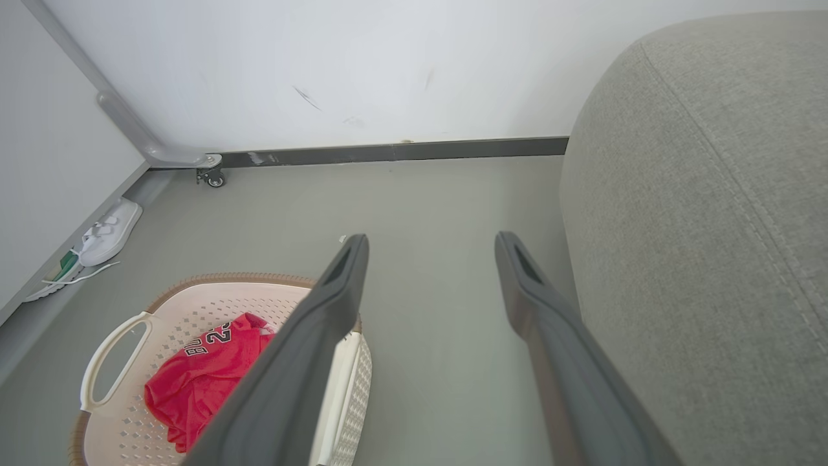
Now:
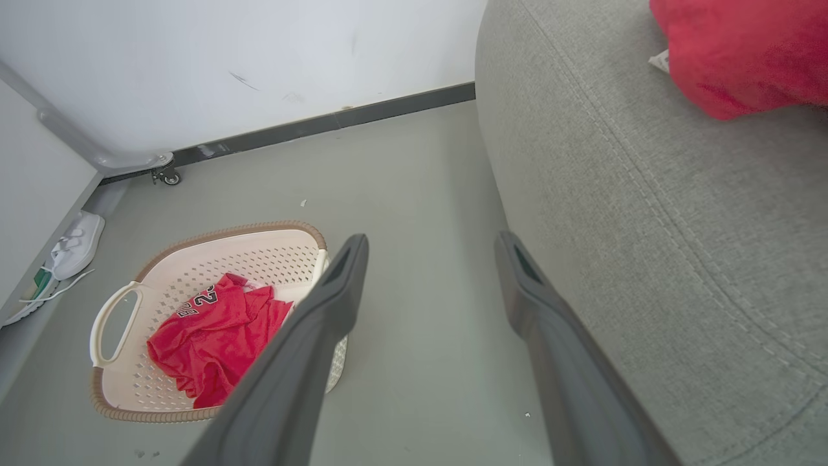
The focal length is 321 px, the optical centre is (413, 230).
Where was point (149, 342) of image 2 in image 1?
[147, 384]
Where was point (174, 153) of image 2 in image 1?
[224, 155]
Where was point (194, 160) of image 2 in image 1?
[242, 164]
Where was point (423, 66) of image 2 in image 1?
[499, 112]
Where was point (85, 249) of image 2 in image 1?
[116, 238]
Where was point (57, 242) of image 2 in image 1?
[90, 227]
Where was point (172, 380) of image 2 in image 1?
[164, 429]
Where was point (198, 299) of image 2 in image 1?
[210, 336]
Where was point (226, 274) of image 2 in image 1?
[246, 314]
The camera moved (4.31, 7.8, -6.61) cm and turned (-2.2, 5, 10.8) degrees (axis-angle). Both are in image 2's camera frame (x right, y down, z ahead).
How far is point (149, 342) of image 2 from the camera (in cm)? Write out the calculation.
Match in image 1: (147, 384)
Lens distortion: too large to triangulate
Depth ~ 41.1 cm
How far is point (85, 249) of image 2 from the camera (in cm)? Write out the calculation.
Match in image 1: (116, 238)
Lens distortion: too large to triangulate
Depth ~ 68.5 cm
